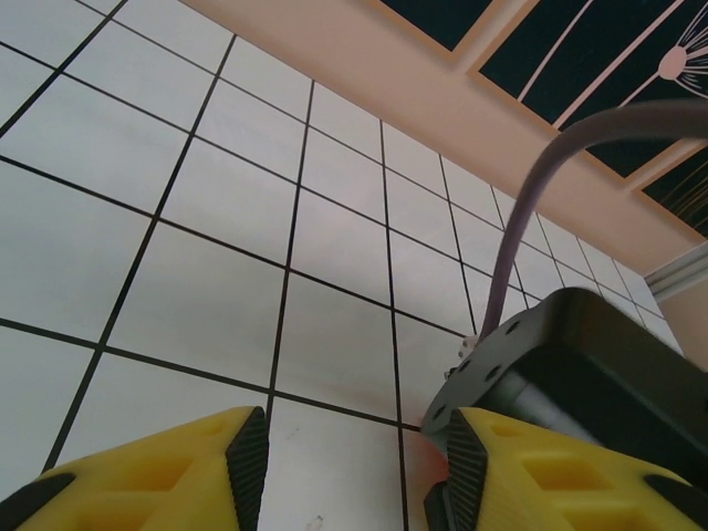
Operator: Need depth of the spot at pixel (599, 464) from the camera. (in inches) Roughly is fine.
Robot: 3 inches
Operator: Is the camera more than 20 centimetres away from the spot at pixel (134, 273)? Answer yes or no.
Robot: Yes
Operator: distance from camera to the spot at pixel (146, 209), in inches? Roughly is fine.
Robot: 12 inches
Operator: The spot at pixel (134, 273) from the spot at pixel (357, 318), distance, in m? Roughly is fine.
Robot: 0.17 metres
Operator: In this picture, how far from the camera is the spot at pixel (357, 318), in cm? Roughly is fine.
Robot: 35 centimetres
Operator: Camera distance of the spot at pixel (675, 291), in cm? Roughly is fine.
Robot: 81 centimetres
